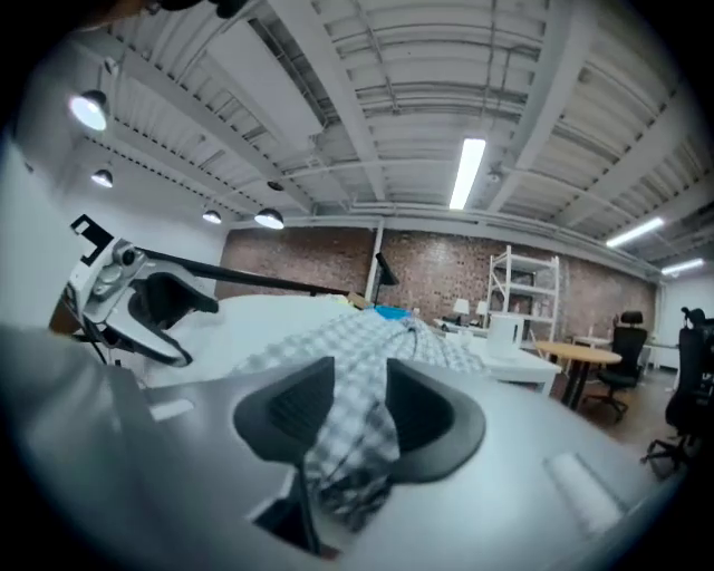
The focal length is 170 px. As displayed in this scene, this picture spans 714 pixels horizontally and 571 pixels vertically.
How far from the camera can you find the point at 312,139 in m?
1.702

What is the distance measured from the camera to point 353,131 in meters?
1.515

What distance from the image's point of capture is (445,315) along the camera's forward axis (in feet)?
8.784

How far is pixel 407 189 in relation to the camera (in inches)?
109.58

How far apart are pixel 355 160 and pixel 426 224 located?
5.633 feet

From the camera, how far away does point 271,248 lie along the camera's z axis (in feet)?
14.085

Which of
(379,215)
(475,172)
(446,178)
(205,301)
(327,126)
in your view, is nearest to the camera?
(205,301)

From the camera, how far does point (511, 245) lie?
2.448m

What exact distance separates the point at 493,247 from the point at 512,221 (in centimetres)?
56.4

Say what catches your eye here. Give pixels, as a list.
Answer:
- pillowcase (350,436)

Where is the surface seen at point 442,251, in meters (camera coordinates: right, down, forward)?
(1.506, -0.479, 2.862)

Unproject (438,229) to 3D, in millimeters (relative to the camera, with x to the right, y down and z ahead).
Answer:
(1486, -910, 2913)

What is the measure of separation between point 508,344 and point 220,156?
466.6 cm

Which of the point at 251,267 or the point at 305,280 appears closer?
the point at 305,280

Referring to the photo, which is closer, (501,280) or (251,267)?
(501,280)

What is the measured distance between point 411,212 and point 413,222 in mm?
321

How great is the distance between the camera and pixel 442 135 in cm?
152.9

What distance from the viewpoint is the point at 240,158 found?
79.87 inches
